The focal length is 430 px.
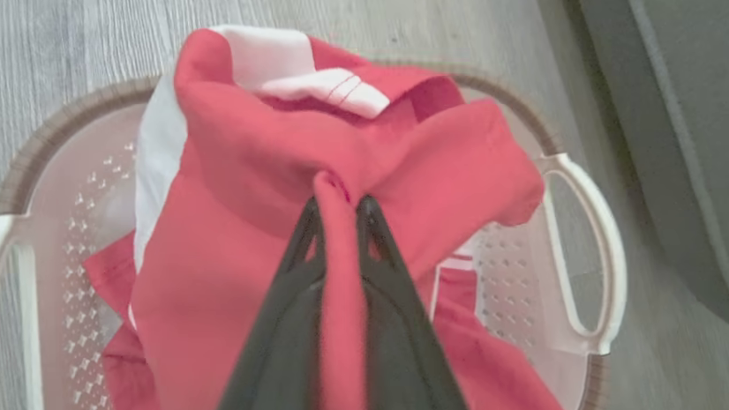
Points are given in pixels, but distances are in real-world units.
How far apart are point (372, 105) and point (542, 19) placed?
0.400m

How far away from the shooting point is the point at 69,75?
0.325 meters

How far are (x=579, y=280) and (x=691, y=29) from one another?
244 mm

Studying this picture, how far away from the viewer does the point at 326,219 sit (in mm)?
91

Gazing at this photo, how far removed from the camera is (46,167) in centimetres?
18.7

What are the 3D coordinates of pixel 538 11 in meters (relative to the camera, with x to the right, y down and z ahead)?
(0.192, -0.212, 0.454)

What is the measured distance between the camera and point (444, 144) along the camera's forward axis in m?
0.131

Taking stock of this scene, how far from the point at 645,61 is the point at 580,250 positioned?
190mm

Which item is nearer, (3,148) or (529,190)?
(529,190)

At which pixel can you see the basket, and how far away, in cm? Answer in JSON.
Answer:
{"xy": [56, 219], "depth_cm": 21.0}

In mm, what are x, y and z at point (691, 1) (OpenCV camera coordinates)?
(238, -147, 295)

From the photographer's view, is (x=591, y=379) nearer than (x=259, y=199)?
No

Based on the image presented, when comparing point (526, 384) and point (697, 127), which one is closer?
point (526, 384)

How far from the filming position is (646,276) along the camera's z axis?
1.501ft

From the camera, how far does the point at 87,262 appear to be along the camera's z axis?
244mm

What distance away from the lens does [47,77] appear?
12.64 inches

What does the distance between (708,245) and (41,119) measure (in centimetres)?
53.0

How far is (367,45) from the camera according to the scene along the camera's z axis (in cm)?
39.7
